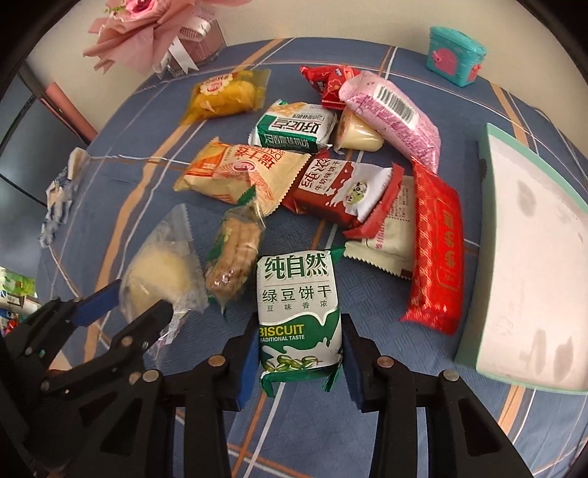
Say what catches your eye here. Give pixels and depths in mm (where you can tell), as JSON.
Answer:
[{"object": "long red pack", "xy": [437, 250], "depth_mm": 118}, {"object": "pink pack", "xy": [393, 114], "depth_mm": 125}, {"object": "bun", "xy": [158, 272]}]

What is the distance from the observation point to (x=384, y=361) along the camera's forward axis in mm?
74

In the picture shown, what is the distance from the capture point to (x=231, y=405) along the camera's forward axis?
6.2cm

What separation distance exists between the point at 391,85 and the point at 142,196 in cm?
27.0

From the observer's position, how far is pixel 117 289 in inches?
5.19

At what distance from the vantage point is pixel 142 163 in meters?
0.227

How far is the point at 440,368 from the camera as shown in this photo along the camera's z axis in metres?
0.119

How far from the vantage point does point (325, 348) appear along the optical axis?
9.7cm

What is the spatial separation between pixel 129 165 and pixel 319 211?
0.950 ft

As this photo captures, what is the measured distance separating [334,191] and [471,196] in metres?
0.131

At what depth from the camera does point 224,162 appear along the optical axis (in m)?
0.155

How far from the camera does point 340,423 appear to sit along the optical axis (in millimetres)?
120

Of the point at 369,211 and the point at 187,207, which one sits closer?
the point at 369,211

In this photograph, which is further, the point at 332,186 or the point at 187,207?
the point at 187,207

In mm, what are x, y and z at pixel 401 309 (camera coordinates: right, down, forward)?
(69, 34, 137)

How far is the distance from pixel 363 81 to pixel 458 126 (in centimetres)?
13.4

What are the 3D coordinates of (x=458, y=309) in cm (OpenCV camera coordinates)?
(10.7, 3.4, 12.0)

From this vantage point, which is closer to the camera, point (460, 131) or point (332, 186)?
point (332, 186)
